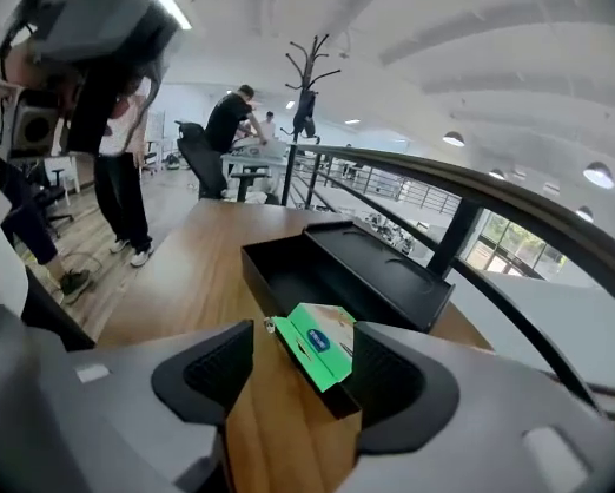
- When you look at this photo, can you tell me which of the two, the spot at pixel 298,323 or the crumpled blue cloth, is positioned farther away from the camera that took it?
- can't see any crumpled blue cloth
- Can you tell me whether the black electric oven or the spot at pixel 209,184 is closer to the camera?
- black electric oven not visible
- Depth reading at the spot at pixel 185,282, in inches?
- 9.6 inches
- Locate the green small package and estimate the distance from the camera (inches).
- 326,352, 5.4 inches
